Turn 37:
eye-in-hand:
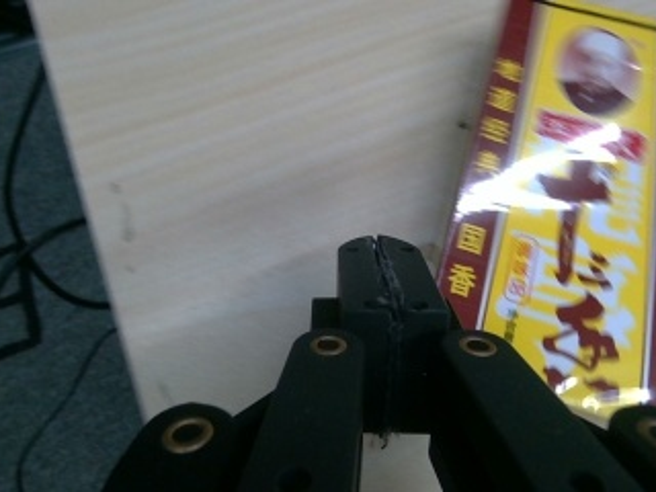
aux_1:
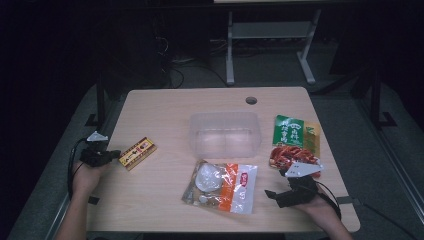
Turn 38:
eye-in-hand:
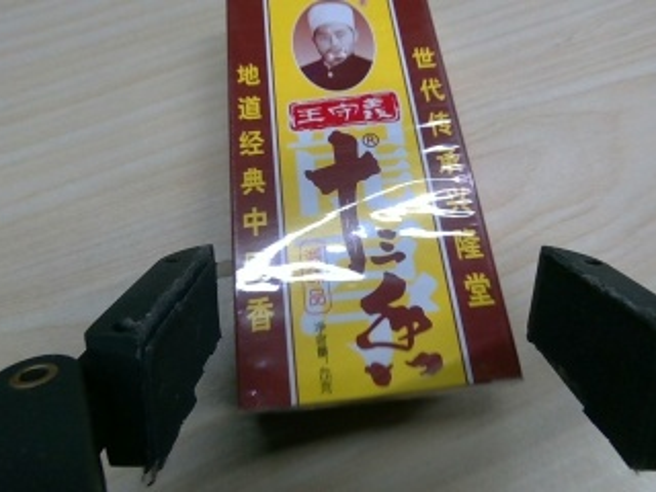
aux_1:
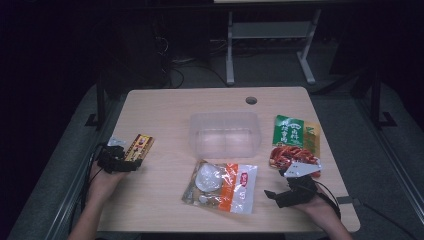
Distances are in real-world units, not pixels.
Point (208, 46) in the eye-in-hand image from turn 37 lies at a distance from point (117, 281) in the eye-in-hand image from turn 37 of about 88 mm.
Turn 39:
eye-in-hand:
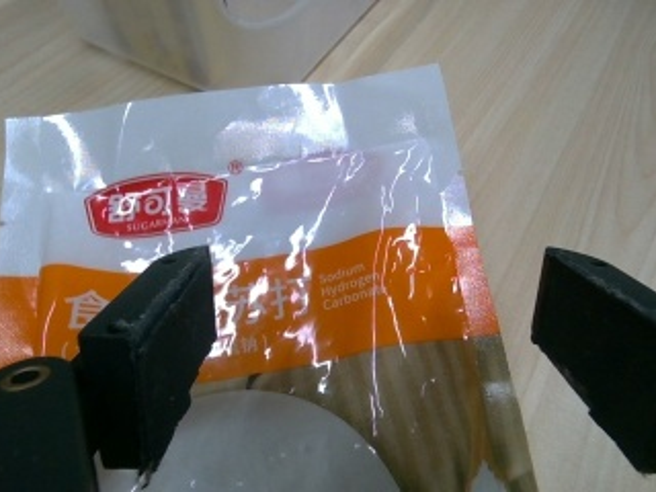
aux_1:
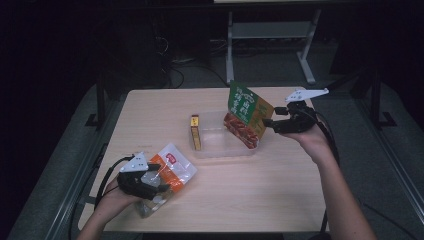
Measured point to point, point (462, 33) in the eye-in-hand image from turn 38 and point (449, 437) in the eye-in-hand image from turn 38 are 128 mm apart.
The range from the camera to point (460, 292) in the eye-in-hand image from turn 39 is 138 mm.
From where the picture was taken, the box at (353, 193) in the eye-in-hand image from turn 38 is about 106 mm away.
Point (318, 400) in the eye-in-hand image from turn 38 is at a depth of 91 mm.
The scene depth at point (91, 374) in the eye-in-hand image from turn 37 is 727 mm.
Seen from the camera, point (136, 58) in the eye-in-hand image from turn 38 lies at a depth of 154 mm.
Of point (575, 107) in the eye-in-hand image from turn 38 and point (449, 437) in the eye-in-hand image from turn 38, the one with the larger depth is point (575, 107) in the eye-in-hand image from turn 38.
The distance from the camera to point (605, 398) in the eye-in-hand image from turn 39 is 75 mm.
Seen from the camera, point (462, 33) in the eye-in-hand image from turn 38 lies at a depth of 151 mm.
